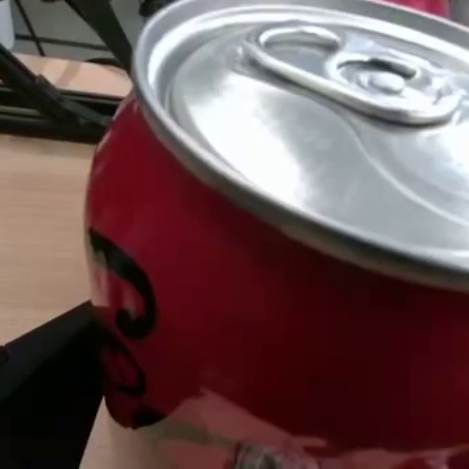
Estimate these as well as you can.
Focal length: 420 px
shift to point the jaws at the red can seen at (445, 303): Right by 1.5 cm, then up by 3.2 cm.
